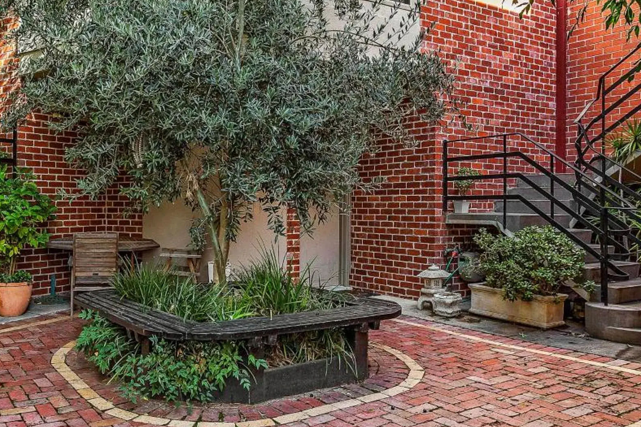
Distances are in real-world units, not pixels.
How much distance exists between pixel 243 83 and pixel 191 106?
0.44 meters

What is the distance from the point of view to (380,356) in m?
5.30

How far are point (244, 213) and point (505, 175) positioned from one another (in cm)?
291

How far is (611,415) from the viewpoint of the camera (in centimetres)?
421

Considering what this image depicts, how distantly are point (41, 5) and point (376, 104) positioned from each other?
127 inches

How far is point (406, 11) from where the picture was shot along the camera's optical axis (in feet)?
24.7

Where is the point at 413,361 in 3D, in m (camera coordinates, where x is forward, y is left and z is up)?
(5.22, -0.76, -1.27)

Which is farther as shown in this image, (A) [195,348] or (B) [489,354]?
(B) [489,354]

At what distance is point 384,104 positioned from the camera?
5479 mm

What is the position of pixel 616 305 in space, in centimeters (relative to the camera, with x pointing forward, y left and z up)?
(642, -291, -92)

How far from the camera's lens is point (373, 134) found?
7334 mm

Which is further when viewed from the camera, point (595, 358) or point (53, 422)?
point (595, 358)

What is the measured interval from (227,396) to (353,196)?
5024 millimetres

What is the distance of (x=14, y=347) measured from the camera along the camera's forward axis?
16.3ft

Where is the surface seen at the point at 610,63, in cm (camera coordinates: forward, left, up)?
(913, -407, 216)

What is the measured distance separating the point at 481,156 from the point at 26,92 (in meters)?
4.95

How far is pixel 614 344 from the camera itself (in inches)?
242

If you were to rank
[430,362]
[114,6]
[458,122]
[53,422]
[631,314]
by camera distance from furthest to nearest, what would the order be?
[458,122]
[631,314]
[430,362]
[114,6]
[53,422]

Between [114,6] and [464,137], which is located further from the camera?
[464,137]

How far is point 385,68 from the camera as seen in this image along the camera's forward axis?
221 inches

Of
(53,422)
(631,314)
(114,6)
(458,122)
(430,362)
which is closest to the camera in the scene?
(53,422)

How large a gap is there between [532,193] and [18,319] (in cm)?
663

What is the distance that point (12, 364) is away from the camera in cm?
450
